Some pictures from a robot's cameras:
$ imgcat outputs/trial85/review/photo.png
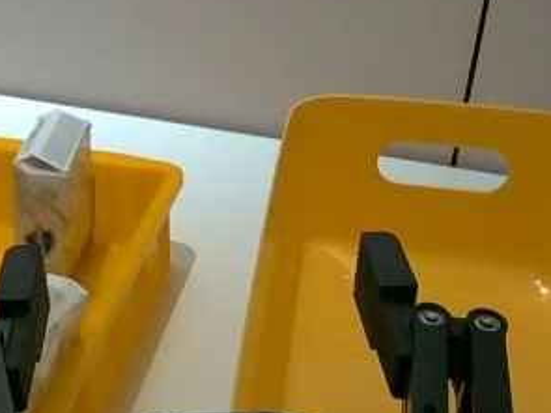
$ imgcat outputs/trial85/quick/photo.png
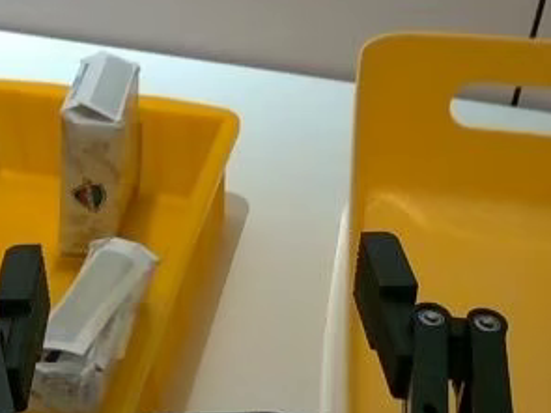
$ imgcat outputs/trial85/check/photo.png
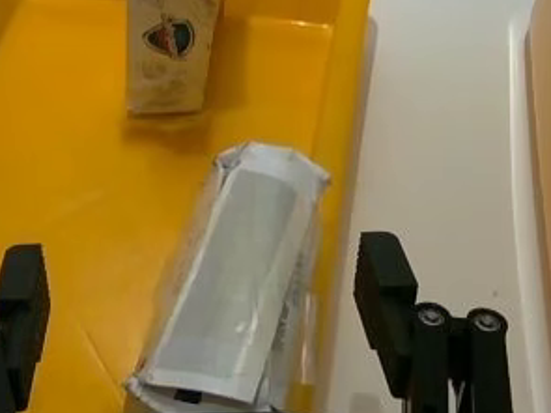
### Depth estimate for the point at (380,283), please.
172 millimeters.

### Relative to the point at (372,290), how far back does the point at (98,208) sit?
113 millimeters.

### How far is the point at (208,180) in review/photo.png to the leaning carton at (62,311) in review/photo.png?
297 millimeters.

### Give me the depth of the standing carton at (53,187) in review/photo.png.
407 millimeters.

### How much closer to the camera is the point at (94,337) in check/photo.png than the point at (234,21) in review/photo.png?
360 millimeters.

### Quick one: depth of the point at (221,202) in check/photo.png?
169 millimeters.

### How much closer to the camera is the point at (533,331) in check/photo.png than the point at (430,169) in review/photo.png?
354 millimeters.

